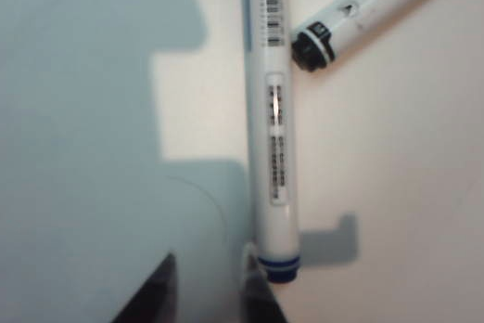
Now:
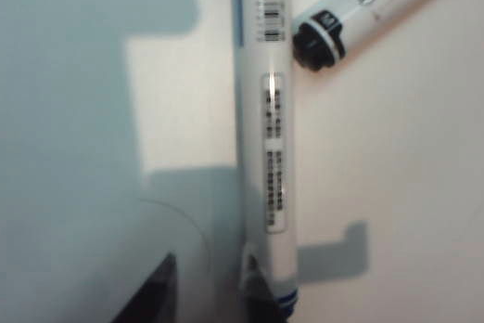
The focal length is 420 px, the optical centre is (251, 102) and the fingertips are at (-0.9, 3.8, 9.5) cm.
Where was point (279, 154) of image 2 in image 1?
[281, 139]
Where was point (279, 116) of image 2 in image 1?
[280, 107]
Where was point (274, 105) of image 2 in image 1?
[277, 98]
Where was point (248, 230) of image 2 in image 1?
[257, 204]
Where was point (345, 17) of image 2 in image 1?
[333, 27]
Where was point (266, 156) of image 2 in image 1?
[270, 140]
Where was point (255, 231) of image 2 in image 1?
[262, 205]
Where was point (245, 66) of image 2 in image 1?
[252, 66]
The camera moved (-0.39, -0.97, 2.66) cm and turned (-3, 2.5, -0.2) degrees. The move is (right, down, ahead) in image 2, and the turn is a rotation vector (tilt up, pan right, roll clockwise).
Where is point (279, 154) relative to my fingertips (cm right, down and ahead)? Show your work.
Match in image 1: (281, 139)
Lens distortion: small
Corrected for the turn = (281, 139) rotated by (3, -2.5, 0.2) degrees = (262, 117)
Parallax in y = 117 - 154 = -37 px
Pixels from centre = 117 - 102 = 15 px
Depth = (focal length × move down - pixels from centre × move ahead) / parallax = (420 × (-0.97) - 15 × 2.66) / (-37) = (-407.4 - 39.9) / (-37) = -447.3 / (-37) = 12.1 cm
Right of the camera = (x - centre x) × depth / focal length = (279 - 251) × 12.1 / 420 = 0.8 cm
Down from the camera = (y - centre y) × depth / focal length = (154 - 102) × 12.1 / 420 = 1.5 cm
From the fingertips = (right, down, depth) - fingertips = (0.8, 1.5, 12.1) - (-0.9, 3.8, 9.5) = (1.7, -2.3, 2.6) cm
Is that point where the fingertips would close? no
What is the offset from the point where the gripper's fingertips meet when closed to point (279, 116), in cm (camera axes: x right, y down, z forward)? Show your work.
Match in image 1: (280, 107)
Lens distortion: small
Corrected for the turn = (280, 107) rotated by (3, -2.5, 0.2) degrees = (262, 85)
Parallax in y = 85 - 116 = -31 px
Pixels from centre = 85 - 102 = -17 px
Depth = (focal length × move down - pixels from centre × move ahead) / parallax = (420 × (-0.97) - (-17) × 2.66) / (-31) = (-407.4 - (-45.22)) / (-31) = -362.18 / (-31) = 11.7 cm
Right of the camera = (x - centre x) × depth / focal length = (279 - 251) × 11.7 / 420 = 0.8 cm
Down from the camera = (y - centre y) × depth / focal length = (116 - 102) × 11.7 / 420 = 0.4 cm
From the fingertips = (right, down, depth) - fingertips = (0.8, 0.4, 11.7) - (-0.9, 3.8, 9.5) = (1.7, -3.4, 2.2) cm
Is that point where the fingertips would close? no
